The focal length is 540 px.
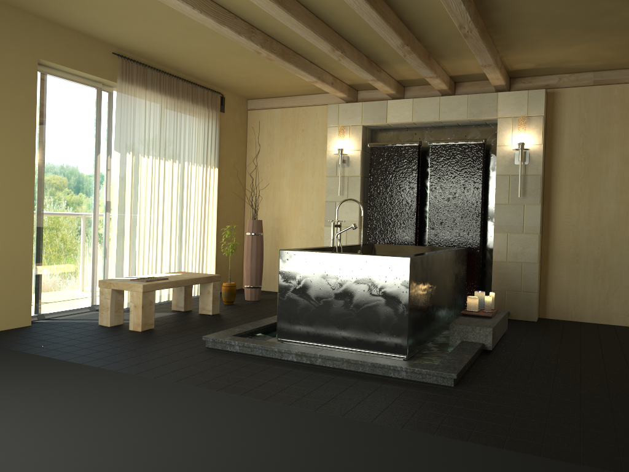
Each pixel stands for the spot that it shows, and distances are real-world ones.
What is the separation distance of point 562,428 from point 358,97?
5030 millimetres

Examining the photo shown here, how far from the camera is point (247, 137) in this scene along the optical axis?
7652 mm

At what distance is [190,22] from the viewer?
469cm

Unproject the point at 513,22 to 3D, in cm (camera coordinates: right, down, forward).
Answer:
(163, -168, 446)

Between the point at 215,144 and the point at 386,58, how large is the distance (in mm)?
2525

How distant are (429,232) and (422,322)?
7.13 feet

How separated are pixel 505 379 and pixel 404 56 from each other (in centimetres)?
295

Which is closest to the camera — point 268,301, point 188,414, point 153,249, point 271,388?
point 188,414

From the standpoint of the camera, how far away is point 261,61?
227 inches

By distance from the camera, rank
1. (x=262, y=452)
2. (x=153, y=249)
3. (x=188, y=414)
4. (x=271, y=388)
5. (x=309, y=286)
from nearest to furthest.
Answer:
1. (x=262, y=452)
2. (x=188, y=414)
3. (x=271, y=388)
4. (x=309, y=286)
5. (x=153, y=249)

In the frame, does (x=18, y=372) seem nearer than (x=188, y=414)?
No

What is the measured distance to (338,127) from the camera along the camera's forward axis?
669 centimetres

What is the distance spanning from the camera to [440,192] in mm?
6154

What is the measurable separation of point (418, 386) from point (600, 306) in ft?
11.1

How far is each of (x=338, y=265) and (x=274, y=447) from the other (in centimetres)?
188

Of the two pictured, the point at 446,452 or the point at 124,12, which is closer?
the point at 446,452

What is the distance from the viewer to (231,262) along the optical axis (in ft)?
24.4

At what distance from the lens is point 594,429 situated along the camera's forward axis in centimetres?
268

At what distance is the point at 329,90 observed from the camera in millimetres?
6362

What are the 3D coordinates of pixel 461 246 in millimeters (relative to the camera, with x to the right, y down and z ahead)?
(1628, 205, 6052)

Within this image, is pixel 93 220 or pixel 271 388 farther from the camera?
pixel 93 220

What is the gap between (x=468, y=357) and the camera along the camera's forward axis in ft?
12.2

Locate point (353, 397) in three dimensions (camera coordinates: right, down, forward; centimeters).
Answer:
(22, 95, 306)
